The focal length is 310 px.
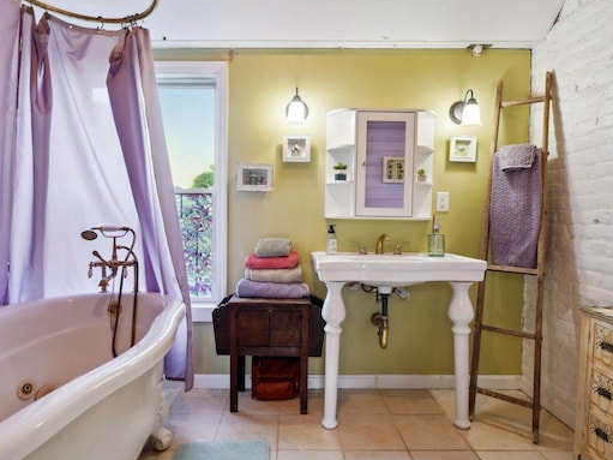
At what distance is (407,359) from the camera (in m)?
2.19

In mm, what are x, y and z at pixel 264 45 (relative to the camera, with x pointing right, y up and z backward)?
(-276, 1208, -1999)

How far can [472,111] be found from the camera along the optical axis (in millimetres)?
1968

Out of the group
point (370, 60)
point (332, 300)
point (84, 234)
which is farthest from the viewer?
point (370, 60)

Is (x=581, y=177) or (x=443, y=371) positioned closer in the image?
(x=581, y=177)

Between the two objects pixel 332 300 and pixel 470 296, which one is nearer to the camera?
pixel 332 300

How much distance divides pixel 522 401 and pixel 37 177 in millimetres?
2776

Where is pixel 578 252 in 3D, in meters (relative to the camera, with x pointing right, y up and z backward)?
(1.48, -0.12, -1.77)

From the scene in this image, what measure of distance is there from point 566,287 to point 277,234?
1.73 m

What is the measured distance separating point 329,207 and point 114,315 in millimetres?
1369

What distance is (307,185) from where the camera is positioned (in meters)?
2.10

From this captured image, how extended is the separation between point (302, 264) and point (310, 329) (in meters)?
0.44

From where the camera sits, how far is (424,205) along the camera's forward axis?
2104mm

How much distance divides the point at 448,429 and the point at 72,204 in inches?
92.9

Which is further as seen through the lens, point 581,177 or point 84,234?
point 581,177

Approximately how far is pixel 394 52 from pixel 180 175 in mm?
1662

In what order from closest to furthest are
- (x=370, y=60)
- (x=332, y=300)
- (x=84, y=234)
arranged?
(x=84, y=234) → (x=332, y=300) → (x=370, y=60)

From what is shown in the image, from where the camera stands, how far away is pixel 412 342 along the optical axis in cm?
219

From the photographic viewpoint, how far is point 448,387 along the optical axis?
2186 millimetres

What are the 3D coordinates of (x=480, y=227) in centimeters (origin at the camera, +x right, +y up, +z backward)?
(117, 2, -216)

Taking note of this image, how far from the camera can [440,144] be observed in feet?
6.90

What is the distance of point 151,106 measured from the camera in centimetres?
154

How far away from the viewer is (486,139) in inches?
83.3
